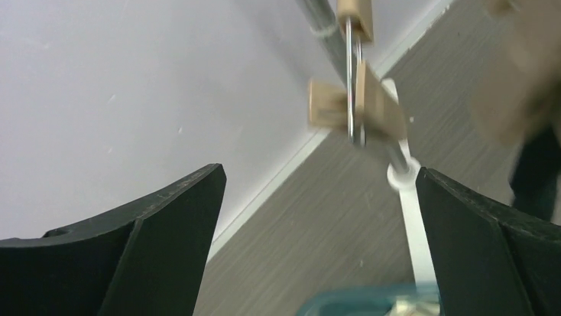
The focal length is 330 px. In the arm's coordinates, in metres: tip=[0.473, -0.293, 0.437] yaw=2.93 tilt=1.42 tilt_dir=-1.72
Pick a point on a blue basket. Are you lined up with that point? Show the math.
Blue basket: pixel (363, 301)
Going straight down, the gripper lands at: (420, 278)
Offset right in the picture ≈ -0.070 m
Offset up in the picture ≈ -0.030 m
Picture right, in the arm's axes = (cos(yaw), sin(yaw)) = (cos(2.93), sin(2.93)) = (-0.978, 0.210)
Picture up, in the arm's axes = (-sin(yaw), cos(yaw)) = (-0.210, -0.978)
Move = offset right × picture right + offset up × picture up = -0.070 × (-0.978, 0.210) + (-0.030) × (-0.210, -0.978) = (0.075, 0.015) m
Target = tip + move = (0.473, -0.293) + (0.075, 0.015) = (0.548, -0.278) m
Distance to move = √(0.075² + 0.015²) = 0.076 m
Lined up (within 0.02 m)? 0.076 ≥ 0.02, so no
